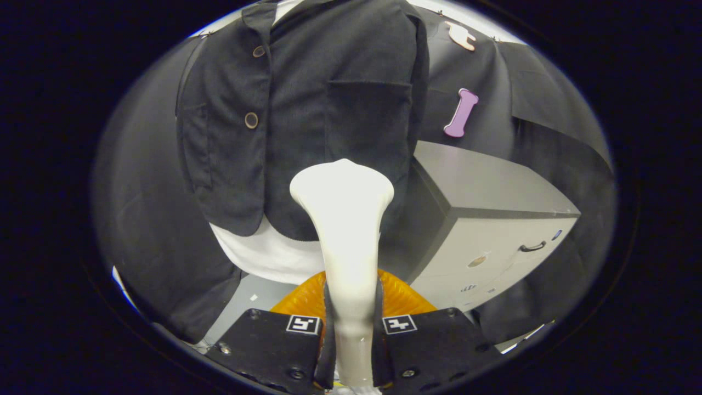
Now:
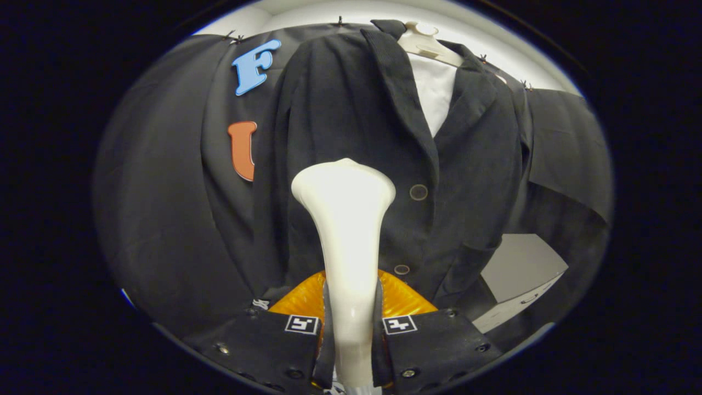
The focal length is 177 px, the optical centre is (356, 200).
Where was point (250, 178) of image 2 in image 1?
hidden
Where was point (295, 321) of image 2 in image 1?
on the gripper
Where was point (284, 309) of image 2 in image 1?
on the gripper
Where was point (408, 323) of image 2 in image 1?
on the gripper
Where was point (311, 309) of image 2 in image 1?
on the gripper
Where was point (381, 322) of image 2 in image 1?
on the gripper
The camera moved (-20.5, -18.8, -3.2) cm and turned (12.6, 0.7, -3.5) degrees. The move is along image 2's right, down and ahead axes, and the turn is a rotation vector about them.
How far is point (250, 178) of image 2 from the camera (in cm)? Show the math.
Same point in image 1: hidden, so can't triangulate
Depth ~ 68.9 cm
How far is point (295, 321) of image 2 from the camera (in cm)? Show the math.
Same point in image 1: it moves with the camera, so can't triangulate
Depth ~ 6.0 cm
